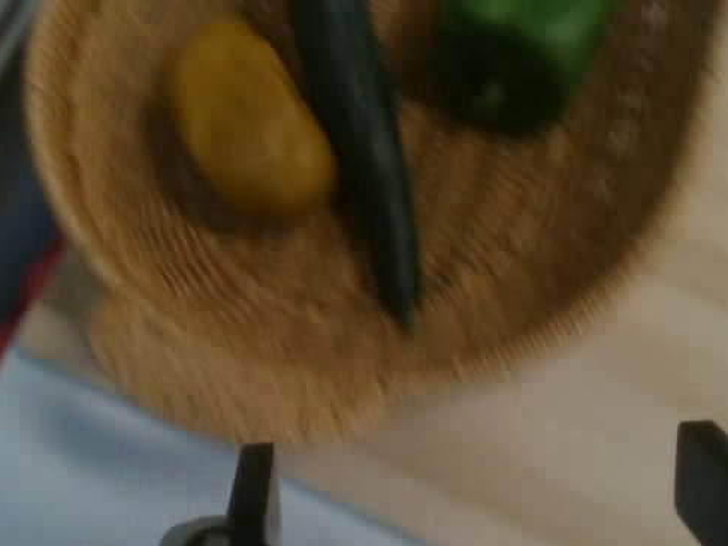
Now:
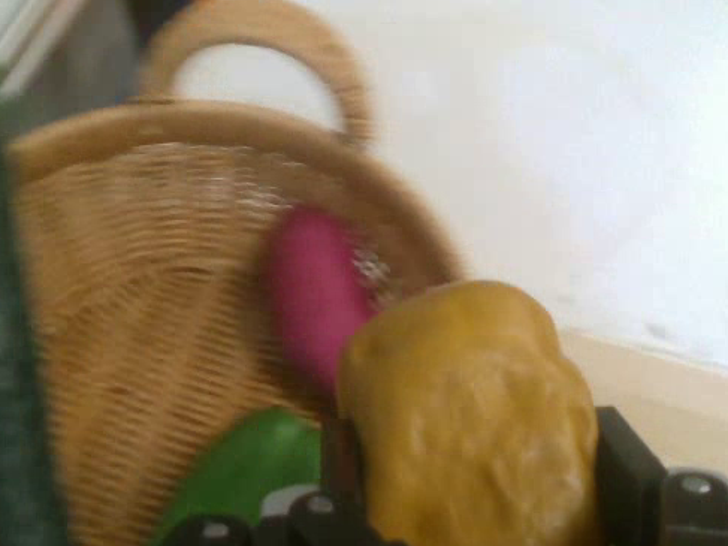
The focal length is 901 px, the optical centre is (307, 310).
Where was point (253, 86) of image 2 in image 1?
out of view
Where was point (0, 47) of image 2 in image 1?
out of view
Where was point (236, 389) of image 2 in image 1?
out of view
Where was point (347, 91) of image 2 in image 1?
out of view
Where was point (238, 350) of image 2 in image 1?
out of view
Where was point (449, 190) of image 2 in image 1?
out of view
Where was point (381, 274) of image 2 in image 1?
out of view
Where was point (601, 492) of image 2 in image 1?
out of view
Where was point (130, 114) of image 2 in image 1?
out of view
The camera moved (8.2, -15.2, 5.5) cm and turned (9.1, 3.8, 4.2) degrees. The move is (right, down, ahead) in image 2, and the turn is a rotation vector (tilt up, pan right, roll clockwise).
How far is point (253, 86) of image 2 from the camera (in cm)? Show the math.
Match in image 1: out of view, so can't triangulate
Estimated depth ≈ 49.1 cm
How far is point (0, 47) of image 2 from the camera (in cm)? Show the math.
Match in image 1: out of view, so can't triangulate
Estimated depth ≈ 47.2 cm
